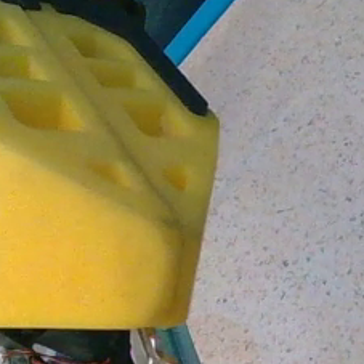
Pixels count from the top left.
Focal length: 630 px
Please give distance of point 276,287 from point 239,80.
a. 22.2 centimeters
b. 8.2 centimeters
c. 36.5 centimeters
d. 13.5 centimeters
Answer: a.
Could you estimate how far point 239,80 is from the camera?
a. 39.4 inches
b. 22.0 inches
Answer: b.
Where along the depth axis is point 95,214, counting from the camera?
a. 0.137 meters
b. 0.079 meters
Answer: b.
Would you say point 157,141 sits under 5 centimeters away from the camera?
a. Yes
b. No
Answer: b.
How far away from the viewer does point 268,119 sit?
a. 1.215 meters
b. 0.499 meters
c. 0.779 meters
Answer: b.
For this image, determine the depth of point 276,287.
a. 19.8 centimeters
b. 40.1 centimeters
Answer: b.
